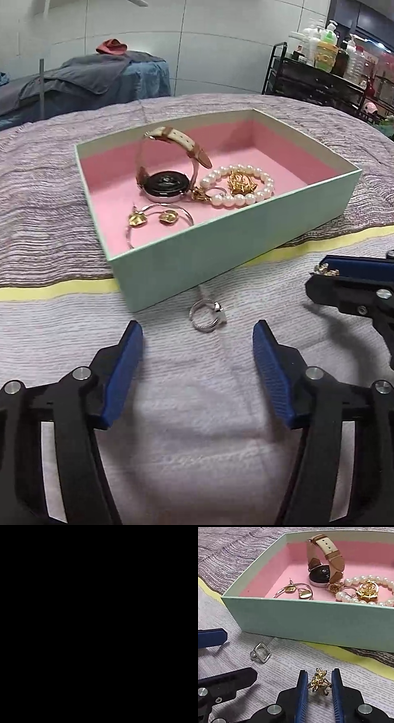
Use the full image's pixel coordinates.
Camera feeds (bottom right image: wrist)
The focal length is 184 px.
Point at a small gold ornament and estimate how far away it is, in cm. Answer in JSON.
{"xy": [319, 682], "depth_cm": 12.4}
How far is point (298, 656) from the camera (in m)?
0.156
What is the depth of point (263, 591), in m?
0.215
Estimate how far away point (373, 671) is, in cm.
13.7
